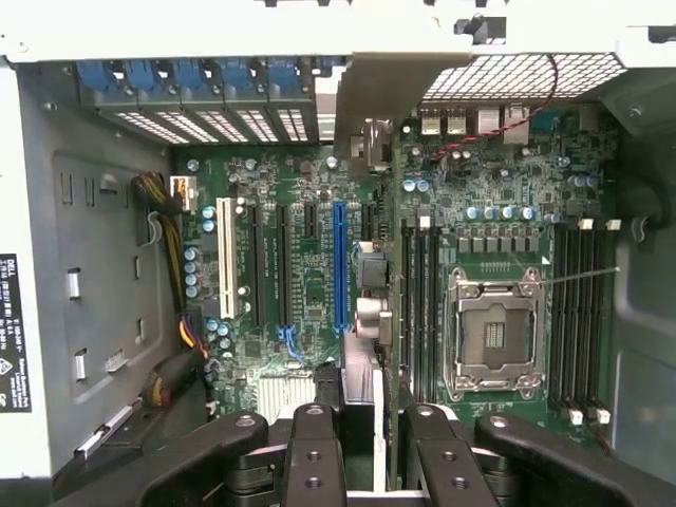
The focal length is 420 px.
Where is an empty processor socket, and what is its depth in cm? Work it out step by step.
Position in the image: (495, 333)
Edges: (493, 279), (494, 389)
Span in pixels = sqrt((494 - 493)**2 + (389 - 279)**2) = 110 px
Real span ~ 8.4 cm
Depth = focal length * real span / span in pixels = 420 * 8.4 / 110 = 32.1 cm
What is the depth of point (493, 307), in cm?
30.9
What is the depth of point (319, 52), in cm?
15.2
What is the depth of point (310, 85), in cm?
18.9
